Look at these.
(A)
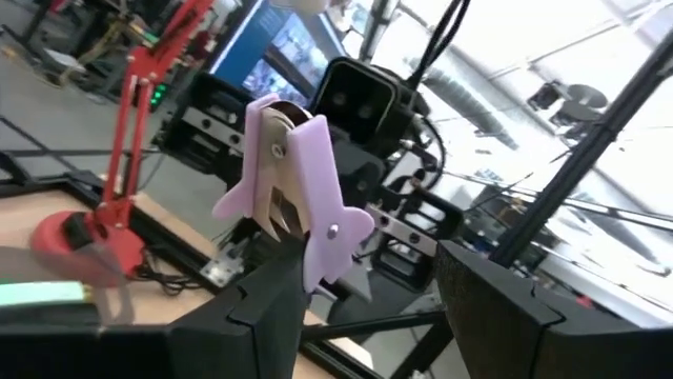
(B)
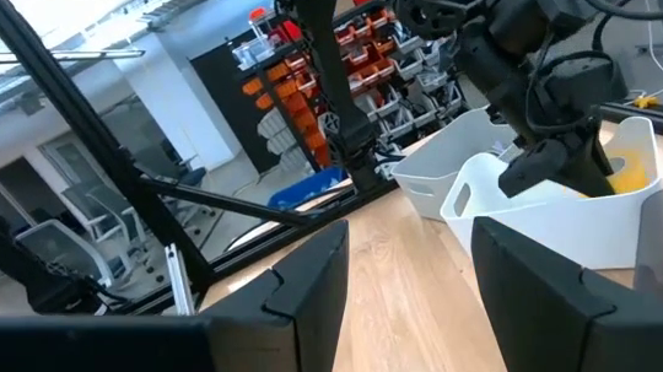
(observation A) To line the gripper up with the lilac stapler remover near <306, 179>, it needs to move 18 mm to the left.
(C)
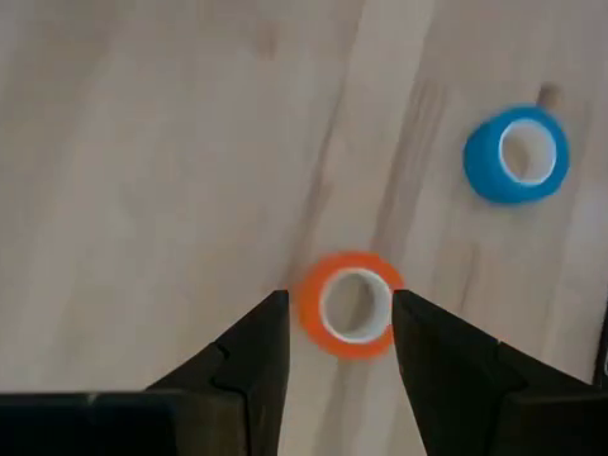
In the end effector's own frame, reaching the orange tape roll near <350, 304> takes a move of 20 mm to the right, 76 mm down and 132 mm forward.
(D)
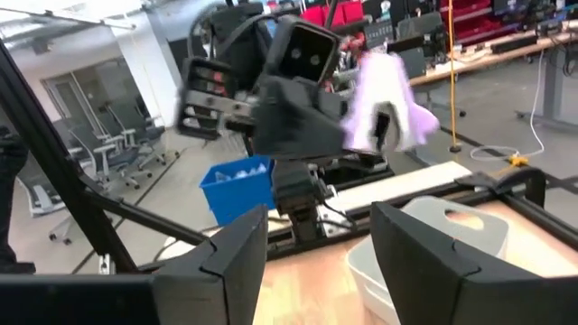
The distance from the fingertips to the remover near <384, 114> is 71 mm.
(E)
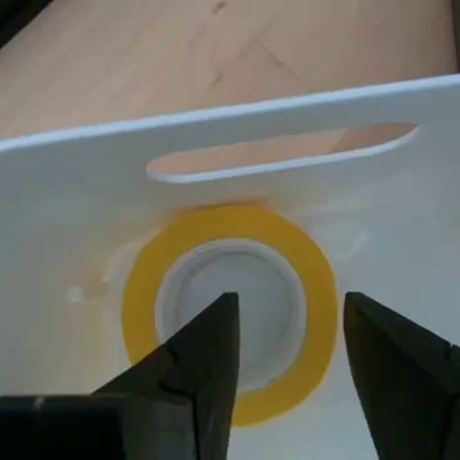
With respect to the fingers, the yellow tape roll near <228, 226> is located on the left.
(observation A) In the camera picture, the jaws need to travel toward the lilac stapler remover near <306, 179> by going up.
